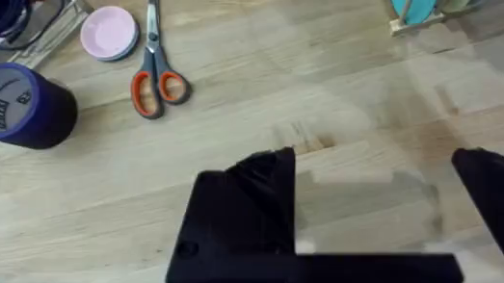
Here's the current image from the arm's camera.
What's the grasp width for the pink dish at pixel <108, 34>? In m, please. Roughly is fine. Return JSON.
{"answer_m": 0.08}
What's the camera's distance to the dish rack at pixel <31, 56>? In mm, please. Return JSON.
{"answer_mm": 503}
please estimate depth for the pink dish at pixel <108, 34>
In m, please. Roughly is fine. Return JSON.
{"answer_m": 0.50}
